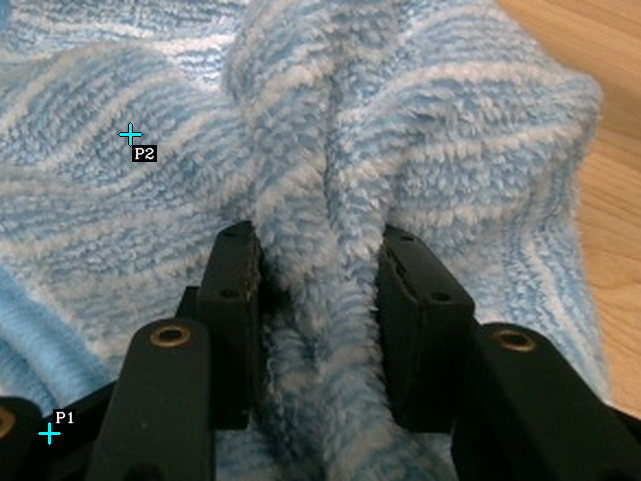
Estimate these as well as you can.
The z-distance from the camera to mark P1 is 2 inches.
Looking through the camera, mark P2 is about 5 inches away.
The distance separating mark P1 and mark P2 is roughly 3 inches.
